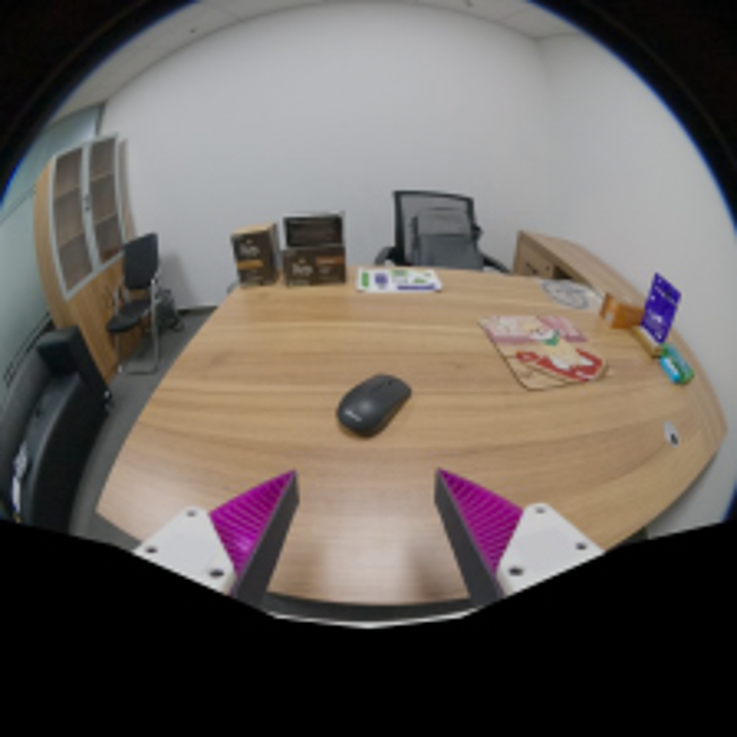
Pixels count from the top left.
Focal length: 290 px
- gripper aperture needed for the mouse at pixel 373,403? In cm, please. Roughly is fine.
- 6cm
- Please tell me the depth of the mouse at pixel 373,403 as seen from the camera. In cm, please. Roughly is fine.
- 34cm
